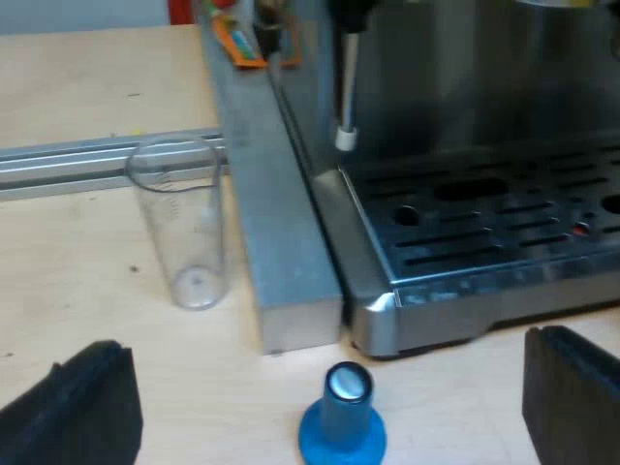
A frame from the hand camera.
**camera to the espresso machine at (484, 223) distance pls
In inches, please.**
approx. 15.4 in

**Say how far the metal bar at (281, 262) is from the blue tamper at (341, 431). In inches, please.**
approx. 4.4 in

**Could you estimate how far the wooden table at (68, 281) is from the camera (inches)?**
approx. 16.3 in

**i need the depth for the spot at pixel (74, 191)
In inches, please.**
approx. 18.7 in

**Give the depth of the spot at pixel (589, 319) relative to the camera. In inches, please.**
approx. 16.2 in

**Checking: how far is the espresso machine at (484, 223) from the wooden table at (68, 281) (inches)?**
approx. 11.4 in

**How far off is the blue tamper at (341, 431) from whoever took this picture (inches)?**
approx. 11.9 in

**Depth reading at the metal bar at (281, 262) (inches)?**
approx. 14.5 in

